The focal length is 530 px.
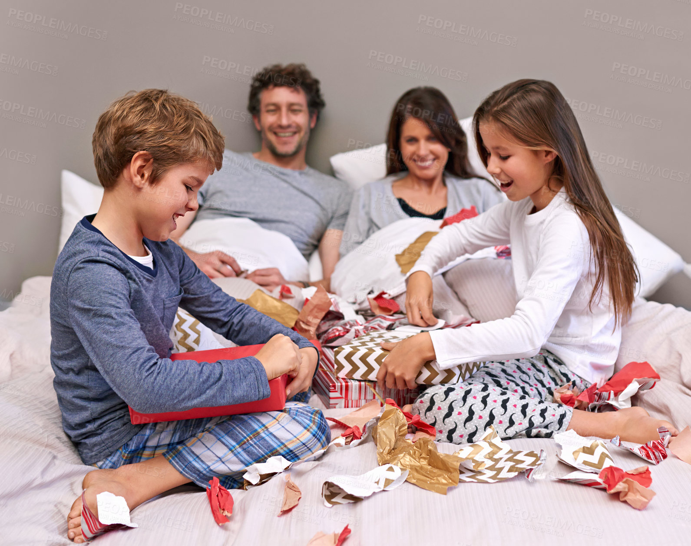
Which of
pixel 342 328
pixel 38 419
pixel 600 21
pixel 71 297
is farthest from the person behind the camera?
pixel 600 21

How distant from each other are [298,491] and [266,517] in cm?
6

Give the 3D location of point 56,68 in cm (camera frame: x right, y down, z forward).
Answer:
(-103, -73, 187)

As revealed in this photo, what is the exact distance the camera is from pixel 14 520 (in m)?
0.68

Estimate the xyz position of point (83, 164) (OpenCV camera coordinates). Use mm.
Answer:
(-974, -404, 1952)

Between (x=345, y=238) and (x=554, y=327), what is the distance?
80cm

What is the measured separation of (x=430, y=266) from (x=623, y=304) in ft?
1.46

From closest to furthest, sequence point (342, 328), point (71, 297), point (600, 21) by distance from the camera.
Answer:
point (71, 297) < point (342, 328) < point (600, 21)

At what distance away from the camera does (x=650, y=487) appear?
0.74m

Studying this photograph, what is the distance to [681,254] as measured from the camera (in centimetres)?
175

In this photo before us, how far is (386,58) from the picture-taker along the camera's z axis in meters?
1.98

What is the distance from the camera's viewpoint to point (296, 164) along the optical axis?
1.97 m

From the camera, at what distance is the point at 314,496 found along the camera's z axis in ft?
2.39

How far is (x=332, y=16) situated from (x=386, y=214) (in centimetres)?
81

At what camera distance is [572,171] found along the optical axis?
105 centimetres

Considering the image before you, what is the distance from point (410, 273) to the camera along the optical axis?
1.33 metres

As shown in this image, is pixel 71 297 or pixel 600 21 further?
pixel 600 21

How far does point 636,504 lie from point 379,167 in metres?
1.49

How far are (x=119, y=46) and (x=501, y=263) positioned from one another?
1.58 metres

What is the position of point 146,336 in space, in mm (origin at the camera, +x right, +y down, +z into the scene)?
(-314, 100, 828)

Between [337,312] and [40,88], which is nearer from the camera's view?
[337,312]

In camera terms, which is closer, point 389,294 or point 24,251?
point 389,294

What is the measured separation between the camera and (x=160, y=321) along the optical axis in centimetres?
86
